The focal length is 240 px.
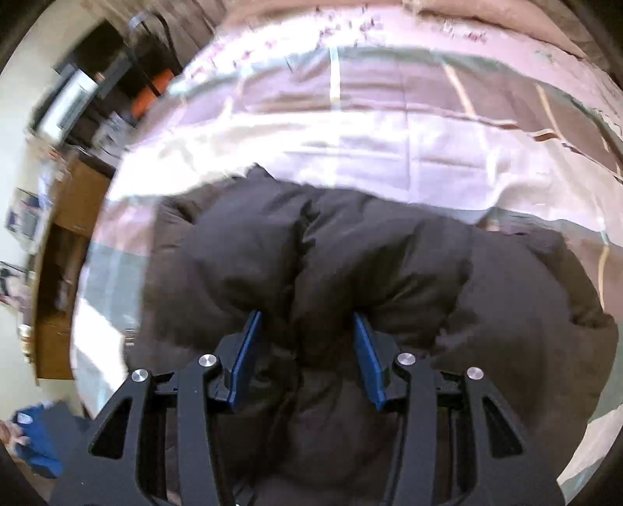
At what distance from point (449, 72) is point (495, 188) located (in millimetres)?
265

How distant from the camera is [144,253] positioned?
373 millimetres

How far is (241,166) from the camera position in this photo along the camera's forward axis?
331mm

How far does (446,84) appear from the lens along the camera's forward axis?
0.289m

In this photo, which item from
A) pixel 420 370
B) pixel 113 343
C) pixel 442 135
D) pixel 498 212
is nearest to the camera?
pixel 420 370

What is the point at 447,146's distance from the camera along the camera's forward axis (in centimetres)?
26.1

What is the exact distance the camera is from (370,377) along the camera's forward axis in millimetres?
75

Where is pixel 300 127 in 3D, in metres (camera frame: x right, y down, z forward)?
(-0.012, -0.189, 0.324)

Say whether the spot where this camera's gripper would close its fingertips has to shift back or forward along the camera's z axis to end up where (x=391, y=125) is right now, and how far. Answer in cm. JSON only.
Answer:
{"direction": "forward", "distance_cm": 16.2}

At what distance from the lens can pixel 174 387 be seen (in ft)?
0.202

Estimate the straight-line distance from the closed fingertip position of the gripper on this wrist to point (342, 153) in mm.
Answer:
240

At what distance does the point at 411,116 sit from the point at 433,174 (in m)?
0.111

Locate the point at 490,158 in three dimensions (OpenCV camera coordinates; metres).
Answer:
(0.251, -0.131, 0.239)

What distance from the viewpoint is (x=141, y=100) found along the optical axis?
32.92 inches

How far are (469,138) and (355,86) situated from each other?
205 mm

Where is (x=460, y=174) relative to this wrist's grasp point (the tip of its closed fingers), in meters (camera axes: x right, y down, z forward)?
(0.191, -0.136, 0.116)

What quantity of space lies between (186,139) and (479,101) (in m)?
0.565

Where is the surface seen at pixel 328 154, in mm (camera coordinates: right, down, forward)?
(27, -132, 299)

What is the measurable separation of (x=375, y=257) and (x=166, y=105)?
28.03 inches

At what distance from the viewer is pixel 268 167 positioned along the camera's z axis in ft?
1.040

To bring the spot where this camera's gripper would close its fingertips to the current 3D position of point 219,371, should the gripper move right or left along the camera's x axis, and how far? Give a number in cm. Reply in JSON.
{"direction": "left", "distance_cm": 3.2}

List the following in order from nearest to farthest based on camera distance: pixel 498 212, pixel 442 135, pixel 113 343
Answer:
pixel 498 212
pixel 442 135
pixel 113 343

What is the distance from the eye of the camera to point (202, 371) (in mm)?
66

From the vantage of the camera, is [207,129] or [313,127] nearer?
[313,127]

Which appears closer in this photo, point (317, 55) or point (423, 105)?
point (423, 105)

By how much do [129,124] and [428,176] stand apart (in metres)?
1.370
